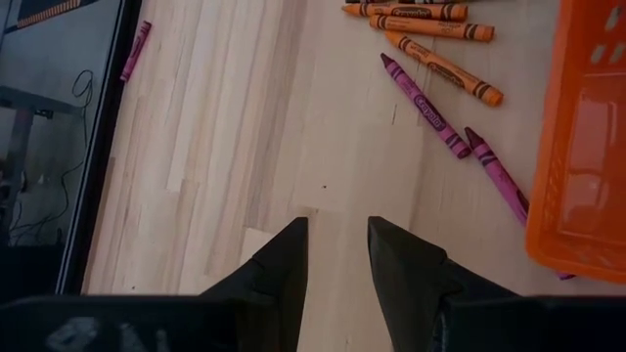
Looking at the picture, would you say the orange tray at pixel (577, 218) is left or right of the pink-purple crayon at pixel (147, 25)?
a: right
b: left
Answer: a: right
To get the pink-purple crayon at pixel (147, 25) onto the orange tray at pixel (577, 218), is the required image direction down or up?
a: up
b: down
Answer: b: down
Suppose the gripper slides to the right. Is it moving away from the orange-brown crayon at pixel (476, 87)?
a: Yes
b: No
Answer: b: No
Which is it for the orange-brown crayon at pixel (476, 87) to reach the pink-purple crayon at pixel (147, 25): farther from the camera, or closer to it?
a: farther
b: closer
Answer: a: farther
Is the pink-purple crayon at pixel (147, 25) down or up from the purple crayon at pixel (446, 132) as it appears in the image?
a: up
b: down
Answer: a: up
